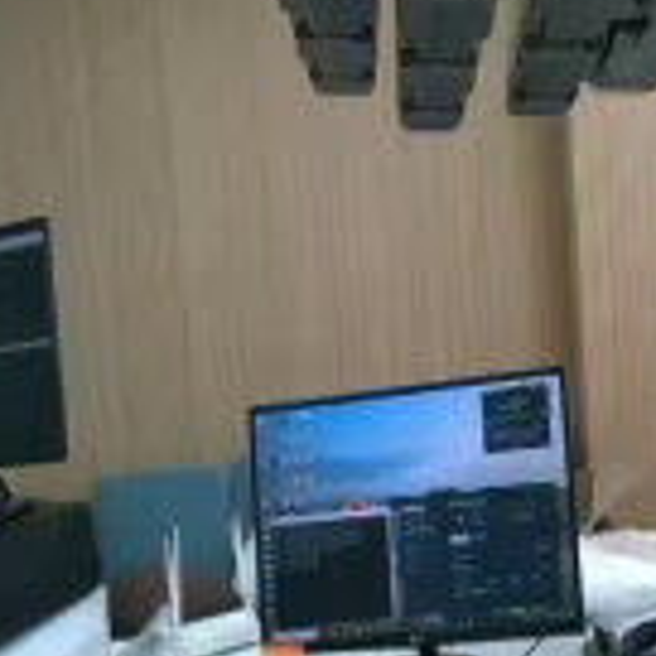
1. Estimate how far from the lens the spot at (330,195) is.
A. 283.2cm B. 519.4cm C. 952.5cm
A
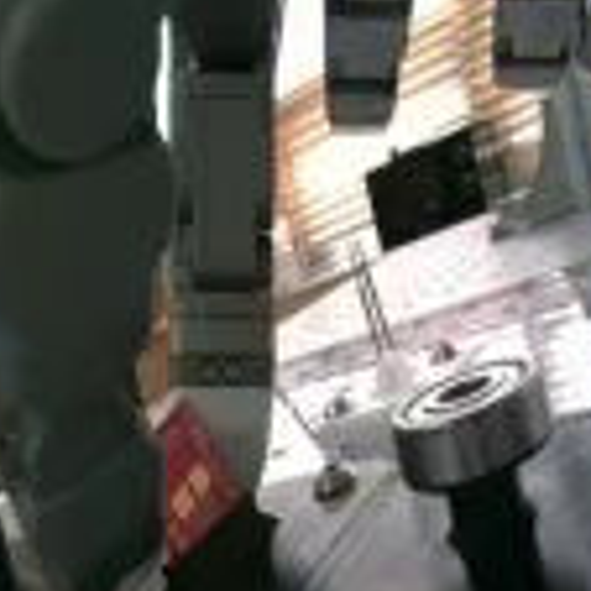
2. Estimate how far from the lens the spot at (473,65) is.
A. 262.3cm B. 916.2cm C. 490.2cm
A
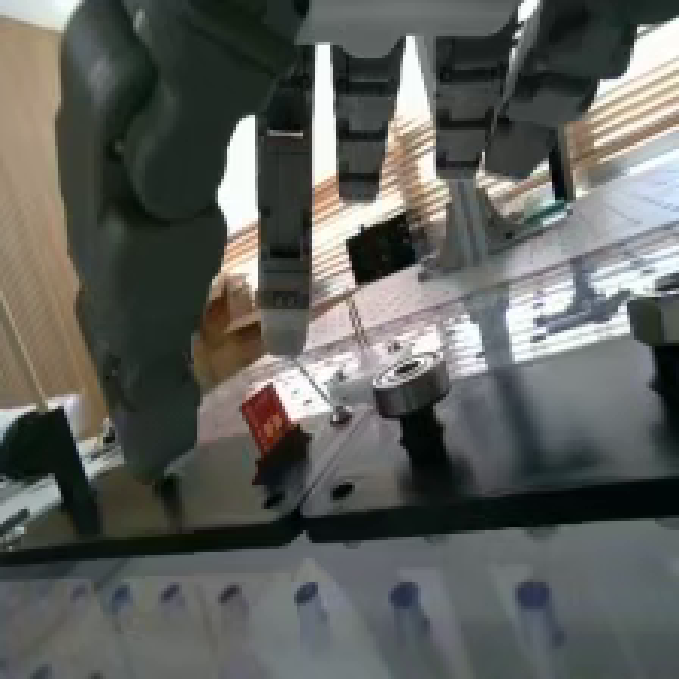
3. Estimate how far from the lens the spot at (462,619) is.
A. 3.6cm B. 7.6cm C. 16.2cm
B
